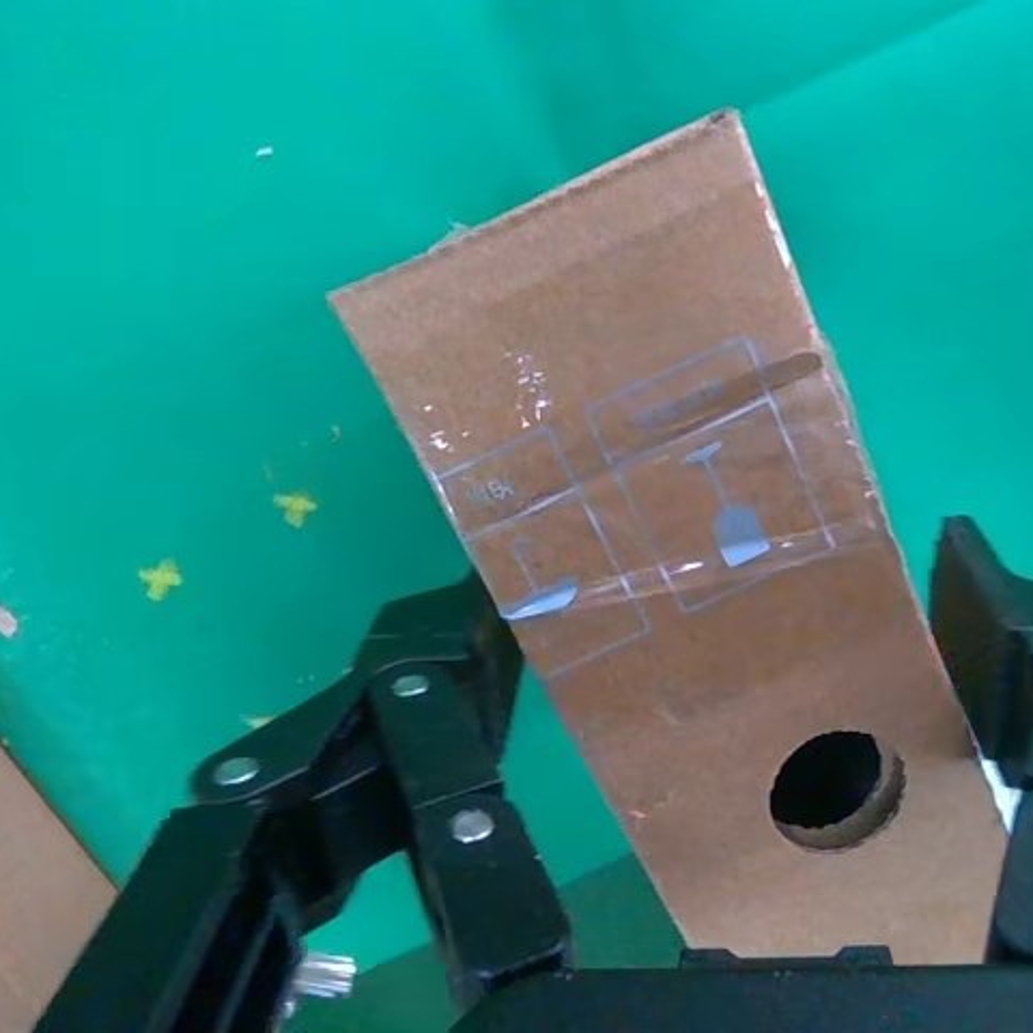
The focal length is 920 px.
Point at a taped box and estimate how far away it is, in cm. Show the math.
Position in the image: (597, 354)
Edges: (544, 678), (885, 518)
Size in pixels = √((885 − 544)² + (678 − 518)²) = 377 px
Physical size ≈ 5.2 cm
Depth = focal length × physical size ÷ size in pixels = 920 × 5.2 ÷ 377 = 12.7 cm
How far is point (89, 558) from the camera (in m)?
0.233
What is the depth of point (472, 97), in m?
0.198
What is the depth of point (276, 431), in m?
0.223
